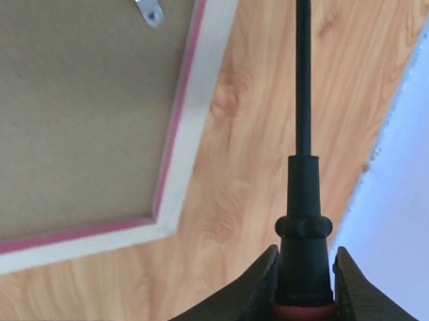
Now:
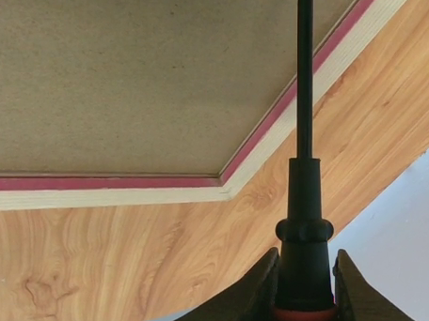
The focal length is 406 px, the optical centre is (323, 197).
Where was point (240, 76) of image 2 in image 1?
[118, 115]
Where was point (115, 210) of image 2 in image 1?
[72, 268]
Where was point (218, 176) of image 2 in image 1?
[150, 214]
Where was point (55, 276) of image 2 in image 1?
out of view
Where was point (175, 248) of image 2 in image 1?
[156, 299]
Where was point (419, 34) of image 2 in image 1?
[291, 37]
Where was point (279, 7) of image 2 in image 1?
[121, 45]
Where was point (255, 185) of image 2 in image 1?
[205, 218]
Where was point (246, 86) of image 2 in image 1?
[130, 123]
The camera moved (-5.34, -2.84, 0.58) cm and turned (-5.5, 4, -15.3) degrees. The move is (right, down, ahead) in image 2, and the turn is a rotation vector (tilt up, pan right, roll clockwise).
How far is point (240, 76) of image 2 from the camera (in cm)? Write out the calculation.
In image 1: (118, 115)
Lens distortion: small
Without the rotation = (118, 115) rotated by (5.5, -4, 15.3) degrees = (111, 11)
Disparity in x = 111 − 240 = -129 px
Pixels from centre = 111 − 323 = -212 px
Depth = (focal length × move right − pixels from centre × move ahead) / disparity = (406 × (-5.34) − (-212) × 0.58) / (-129) = (-2168.04 − (-122.96)) / (-129) = -2045.08 / (-129) = 15.9 cm
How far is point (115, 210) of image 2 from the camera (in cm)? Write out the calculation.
In image 1: (72, 268)
Lens distortion: small
Without the rotation = (72, 268) rotated by (5.5, -4, 15.3) degrees = (27, 156)
Disparity in x = 27 − 115 = -88 px
Pixels from centre = 27 − 323 = -296 px
Depth = (focal length × move right − pixels from centre × move ahead) / disparity = (406 × (-5.34) − (-296) × 0.58) / (-88) = (-2168.04 − (-171.68)) / (-88) = -1996.36 / (-88) = 22.7 cm
